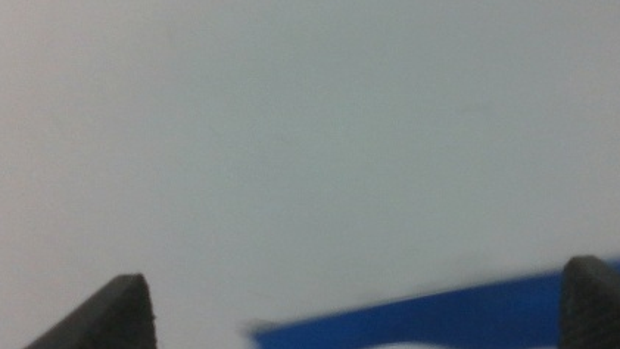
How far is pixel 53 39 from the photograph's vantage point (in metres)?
0.350

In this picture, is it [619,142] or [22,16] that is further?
[22,16]

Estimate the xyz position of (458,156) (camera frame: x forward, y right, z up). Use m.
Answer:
(0.322, 0.072, 0.009)

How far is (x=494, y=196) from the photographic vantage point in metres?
0.317

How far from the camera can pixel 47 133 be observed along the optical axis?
1.126 feet

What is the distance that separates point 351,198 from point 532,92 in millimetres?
104

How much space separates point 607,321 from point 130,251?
0.875 ft

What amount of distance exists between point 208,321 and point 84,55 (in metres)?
0.149

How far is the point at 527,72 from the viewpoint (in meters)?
0.325

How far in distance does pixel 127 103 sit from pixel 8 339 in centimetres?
12.7

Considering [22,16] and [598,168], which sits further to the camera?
[22,16]

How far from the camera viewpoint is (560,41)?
0.326 metres

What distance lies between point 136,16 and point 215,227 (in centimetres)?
11.7

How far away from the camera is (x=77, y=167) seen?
13.37 inches

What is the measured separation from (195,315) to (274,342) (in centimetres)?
4.0

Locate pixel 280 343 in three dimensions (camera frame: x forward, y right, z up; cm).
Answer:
(31.8, -1.4, -7.9)

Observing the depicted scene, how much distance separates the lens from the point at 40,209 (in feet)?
1.111

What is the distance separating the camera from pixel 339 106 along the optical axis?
331 millimetres

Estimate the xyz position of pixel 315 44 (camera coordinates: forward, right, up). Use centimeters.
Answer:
(33.9, 0.3, 6.6)

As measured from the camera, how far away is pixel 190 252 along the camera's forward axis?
1.078 ft
